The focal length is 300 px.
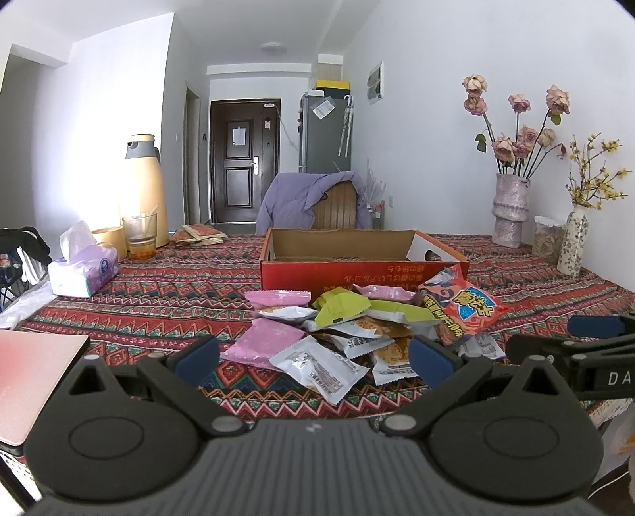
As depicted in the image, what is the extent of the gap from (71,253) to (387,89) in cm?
232.4

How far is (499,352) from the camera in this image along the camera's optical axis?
0.911ft

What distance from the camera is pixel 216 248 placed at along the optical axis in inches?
28.00

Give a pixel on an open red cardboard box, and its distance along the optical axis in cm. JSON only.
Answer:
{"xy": [357, 270], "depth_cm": 41.2}

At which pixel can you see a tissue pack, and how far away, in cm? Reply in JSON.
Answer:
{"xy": [85, 270], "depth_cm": 39.4}

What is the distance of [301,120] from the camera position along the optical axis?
3.065m

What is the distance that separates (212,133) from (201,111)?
62.7 centimetres

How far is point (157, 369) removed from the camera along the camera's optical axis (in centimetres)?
7.8

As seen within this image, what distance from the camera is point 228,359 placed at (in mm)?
279

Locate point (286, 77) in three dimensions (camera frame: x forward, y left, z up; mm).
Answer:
(4140, 465, 3056)

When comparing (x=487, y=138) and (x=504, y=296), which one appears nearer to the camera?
(x=504, y=296)

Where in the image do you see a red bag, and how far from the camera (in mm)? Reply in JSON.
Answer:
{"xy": [462, 306], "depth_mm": 322}

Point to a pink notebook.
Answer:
(36, 381)

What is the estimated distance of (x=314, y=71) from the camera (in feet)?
11.557

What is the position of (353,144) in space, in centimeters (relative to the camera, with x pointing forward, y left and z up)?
(304.7, -41.6, 131.0)

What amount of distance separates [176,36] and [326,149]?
2.182 metres

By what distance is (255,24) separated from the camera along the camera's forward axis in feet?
8.164

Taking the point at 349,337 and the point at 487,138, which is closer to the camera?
the point at 349,337

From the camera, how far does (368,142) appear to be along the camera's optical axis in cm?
256.8

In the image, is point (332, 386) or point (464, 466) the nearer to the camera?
point (464, 466)

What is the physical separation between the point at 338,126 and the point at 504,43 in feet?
7.971

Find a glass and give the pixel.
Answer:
(140, 234)
